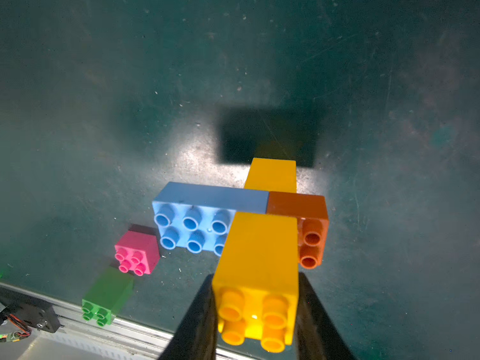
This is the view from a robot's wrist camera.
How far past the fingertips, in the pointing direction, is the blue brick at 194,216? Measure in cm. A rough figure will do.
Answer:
about 2 cm
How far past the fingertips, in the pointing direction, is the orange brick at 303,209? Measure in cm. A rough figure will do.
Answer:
about 2 cm
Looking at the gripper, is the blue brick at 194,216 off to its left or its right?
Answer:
left
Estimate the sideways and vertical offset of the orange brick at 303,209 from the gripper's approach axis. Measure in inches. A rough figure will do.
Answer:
right by 1 in, up by 1 in
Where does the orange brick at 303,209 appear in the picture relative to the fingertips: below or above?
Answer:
above
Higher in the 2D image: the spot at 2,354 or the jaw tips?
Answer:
the jaw tips
